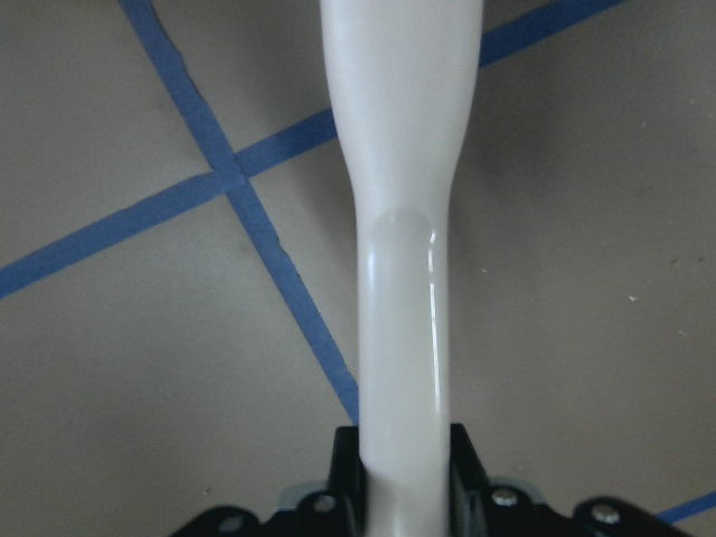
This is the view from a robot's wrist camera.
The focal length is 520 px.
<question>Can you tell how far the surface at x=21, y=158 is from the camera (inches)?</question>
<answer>That's 7.1 inches.</answer>
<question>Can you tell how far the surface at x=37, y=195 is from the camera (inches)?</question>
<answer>That's 7.3 inches.</answer>
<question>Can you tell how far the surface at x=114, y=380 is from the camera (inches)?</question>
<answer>That's 8.4 inches.</answer>
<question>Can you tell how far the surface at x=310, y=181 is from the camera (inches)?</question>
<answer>That's 7.5 inches.</answer>
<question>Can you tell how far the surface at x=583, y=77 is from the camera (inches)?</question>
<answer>That's 7.2 inches.</answer>
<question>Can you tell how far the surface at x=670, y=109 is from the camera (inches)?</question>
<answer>That's 7.4 inches.</answer>
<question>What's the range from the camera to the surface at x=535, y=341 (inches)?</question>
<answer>8.6 inches from the camera.</answer>
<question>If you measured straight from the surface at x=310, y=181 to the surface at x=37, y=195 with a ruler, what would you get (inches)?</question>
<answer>Roughly 3.9 inches.</answer>
